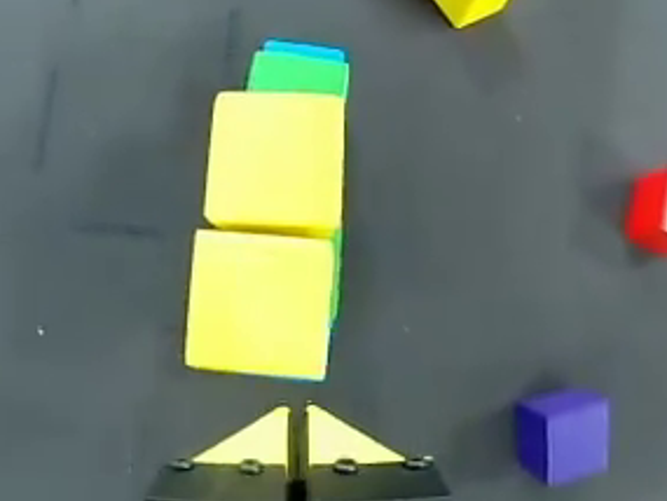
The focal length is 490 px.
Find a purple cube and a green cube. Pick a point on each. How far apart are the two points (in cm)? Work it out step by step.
Purple cube: at (562, 427), depth ≈ 15.7 cm
Green cube: at (277, 69), depth ≈ 14.3 cm
Gap in the image plane ≈ 16.4 cm
Depth gap = 15.7 - 14.3 = 1.4 cm
Total distance = sqrt(gap in the image plane^2 + depth gap^2) = sqrt(16.4^2 + 1.4^2) = 16.5 cm
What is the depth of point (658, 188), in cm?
17.7
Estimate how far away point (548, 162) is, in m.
0.201
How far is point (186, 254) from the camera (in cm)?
19.5
